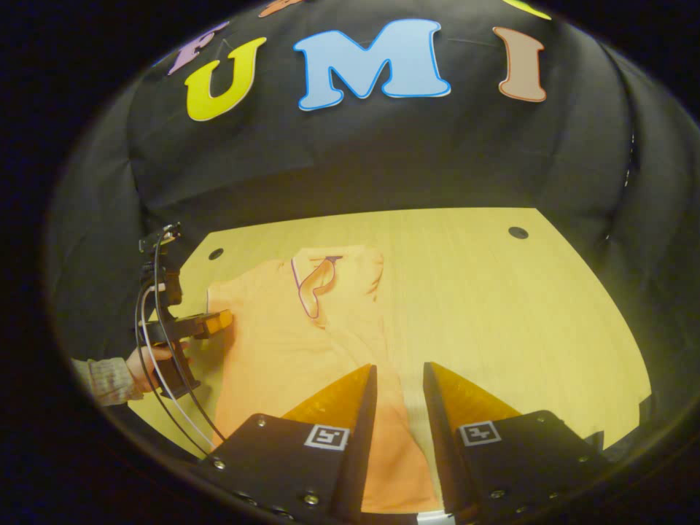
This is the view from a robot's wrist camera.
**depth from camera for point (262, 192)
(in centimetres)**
70.9 cm

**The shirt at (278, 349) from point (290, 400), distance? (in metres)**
0.102 m

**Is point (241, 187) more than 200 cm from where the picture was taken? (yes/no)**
no

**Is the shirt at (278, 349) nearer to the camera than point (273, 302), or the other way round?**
the shirt at (278, 349)

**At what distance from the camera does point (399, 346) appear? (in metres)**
0.318 m

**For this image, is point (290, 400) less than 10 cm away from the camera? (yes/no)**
no

